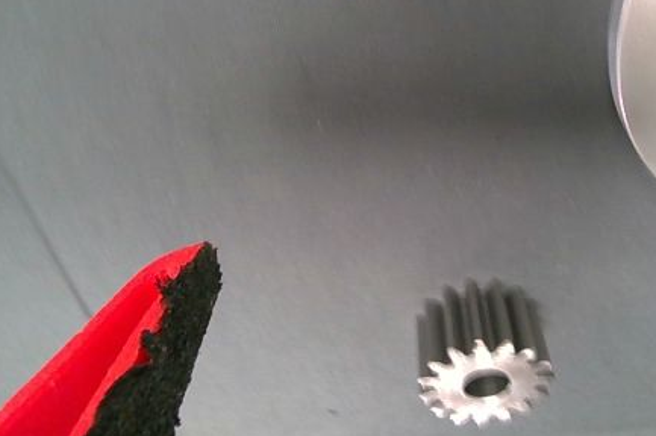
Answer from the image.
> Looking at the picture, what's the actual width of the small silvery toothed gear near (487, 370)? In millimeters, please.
About 39 mm, judging by the image.
